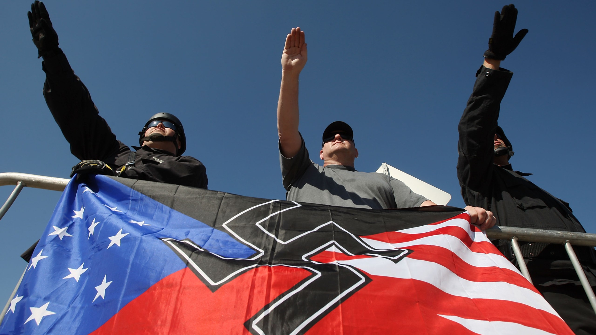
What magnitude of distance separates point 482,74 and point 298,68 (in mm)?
1675

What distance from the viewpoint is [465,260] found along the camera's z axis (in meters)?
2.15

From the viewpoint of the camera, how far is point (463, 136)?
10.5ft

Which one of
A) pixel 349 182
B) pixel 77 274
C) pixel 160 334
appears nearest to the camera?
pixel 160 334

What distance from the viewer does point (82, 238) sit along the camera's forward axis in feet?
6.68

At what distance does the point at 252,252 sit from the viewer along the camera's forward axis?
1.94 meters

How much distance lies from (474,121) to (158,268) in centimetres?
277

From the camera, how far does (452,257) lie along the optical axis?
2.12m

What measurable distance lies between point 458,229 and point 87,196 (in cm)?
241

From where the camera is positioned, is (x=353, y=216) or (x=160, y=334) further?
(x=353, y=216)

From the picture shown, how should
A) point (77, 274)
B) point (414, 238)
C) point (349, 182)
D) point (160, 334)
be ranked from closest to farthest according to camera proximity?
point (160, 334), point (77, 274), point (414, 238), point (349, 182)

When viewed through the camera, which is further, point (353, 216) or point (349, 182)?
point (349, 182)

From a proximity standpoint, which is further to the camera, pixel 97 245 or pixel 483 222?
pixel 483 222

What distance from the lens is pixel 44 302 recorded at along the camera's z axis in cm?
170

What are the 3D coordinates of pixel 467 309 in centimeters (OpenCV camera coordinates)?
(85, 71, 179)

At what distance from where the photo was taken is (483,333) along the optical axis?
1.64 metres

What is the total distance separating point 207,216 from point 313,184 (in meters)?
1.09

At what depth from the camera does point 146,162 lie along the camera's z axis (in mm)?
2982

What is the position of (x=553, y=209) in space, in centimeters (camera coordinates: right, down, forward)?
(213, 35, 298)

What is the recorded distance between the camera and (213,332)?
1.50 m

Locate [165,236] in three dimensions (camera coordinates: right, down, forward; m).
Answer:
(-0.74, 0.38, 2.00)

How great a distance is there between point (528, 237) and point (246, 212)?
6.20 ft

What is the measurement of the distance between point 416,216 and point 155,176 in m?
1.97
